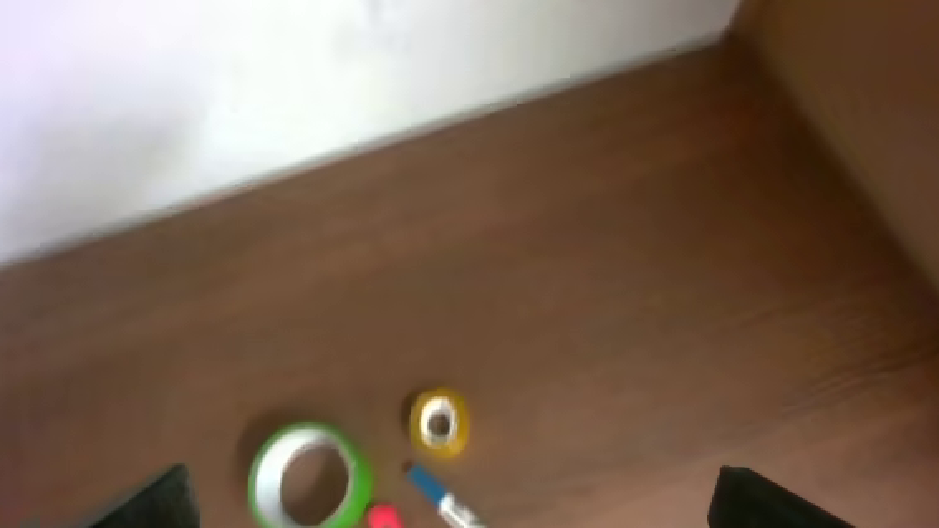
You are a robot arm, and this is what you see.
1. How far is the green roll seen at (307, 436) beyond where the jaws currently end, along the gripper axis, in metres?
0.287 metres.
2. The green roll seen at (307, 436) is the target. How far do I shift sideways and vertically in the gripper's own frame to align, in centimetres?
Left by 12.9 centimetres / down by 22.4 centimetres.
